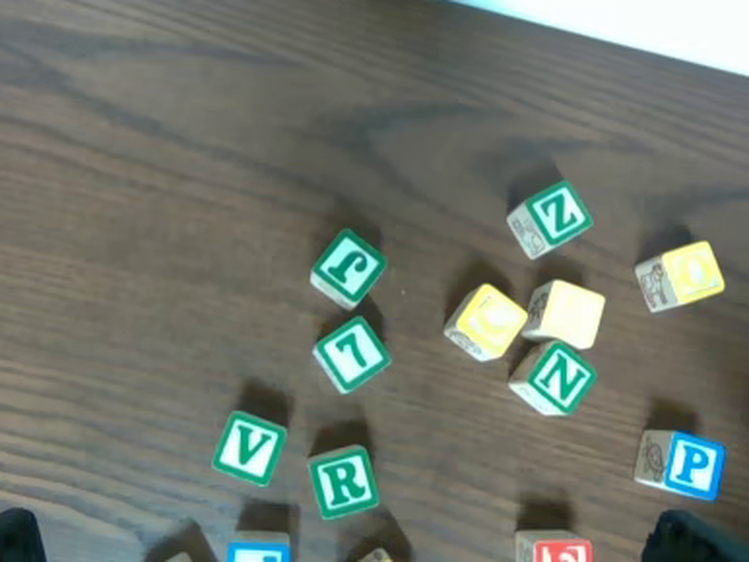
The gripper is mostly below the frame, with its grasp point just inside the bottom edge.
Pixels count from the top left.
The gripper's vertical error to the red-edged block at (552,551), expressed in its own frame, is 0.173 m down.
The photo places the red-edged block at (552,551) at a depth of 0.321 m.
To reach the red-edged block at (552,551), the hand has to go right.
